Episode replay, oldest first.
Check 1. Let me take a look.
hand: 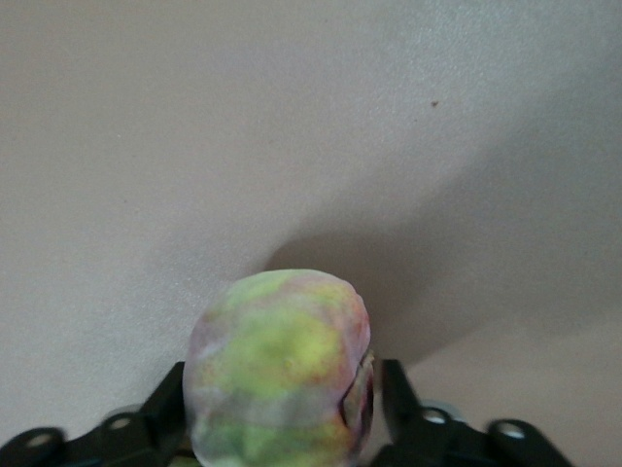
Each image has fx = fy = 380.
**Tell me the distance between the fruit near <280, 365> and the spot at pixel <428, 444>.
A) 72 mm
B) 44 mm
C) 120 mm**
B

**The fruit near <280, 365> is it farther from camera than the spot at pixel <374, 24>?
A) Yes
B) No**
B

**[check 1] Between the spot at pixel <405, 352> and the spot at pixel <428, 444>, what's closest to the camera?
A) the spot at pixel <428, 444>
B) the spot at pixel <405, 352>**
A

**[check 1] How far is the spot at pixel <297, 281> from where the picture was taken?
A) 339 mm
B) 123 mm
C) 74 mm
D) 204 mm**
B

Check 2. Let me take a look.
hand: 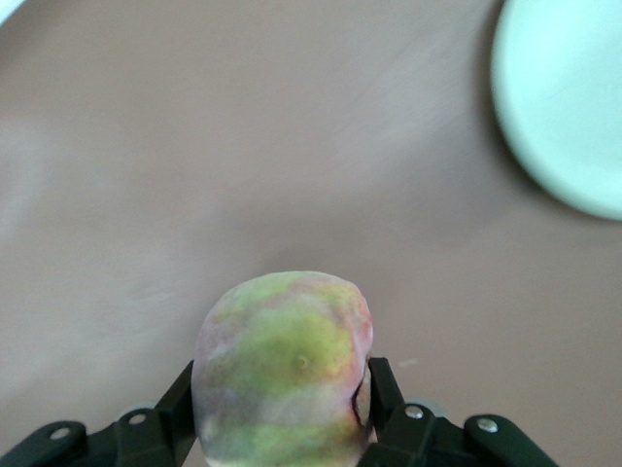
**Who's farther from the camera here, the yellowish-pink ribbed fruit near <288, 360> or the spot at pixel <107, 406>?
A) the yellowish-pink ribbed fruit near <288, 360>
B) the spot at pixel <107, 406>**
B

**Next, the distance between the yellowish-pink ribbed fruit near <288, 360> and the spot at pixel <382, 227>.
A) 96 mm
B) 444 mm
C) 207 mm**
C

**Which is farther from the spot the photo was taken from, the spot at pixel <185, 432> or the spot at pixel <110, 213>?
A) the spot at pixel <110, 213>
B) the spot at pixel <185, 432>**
A

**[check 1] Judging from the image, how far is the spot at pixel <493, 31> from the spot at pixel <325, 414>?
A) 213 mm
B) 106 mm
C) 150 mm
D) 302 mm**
C

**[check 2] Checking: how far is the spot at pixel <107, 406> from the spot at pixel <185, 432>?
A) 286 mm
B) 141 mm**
A

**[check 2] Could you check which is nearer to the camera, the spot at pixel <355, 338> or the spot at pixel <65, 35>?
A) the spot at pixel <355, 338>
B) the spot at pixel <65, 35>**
A

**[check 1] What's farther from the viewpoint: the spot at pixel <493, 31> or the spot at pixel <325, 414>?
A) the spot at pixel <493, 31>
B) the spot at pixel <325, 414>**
A

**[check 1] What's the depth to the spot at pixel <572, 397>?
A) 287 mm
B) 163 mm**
B

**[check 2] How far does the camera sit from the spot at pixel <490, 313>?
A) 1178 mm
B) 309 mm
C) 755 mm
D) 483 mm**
B

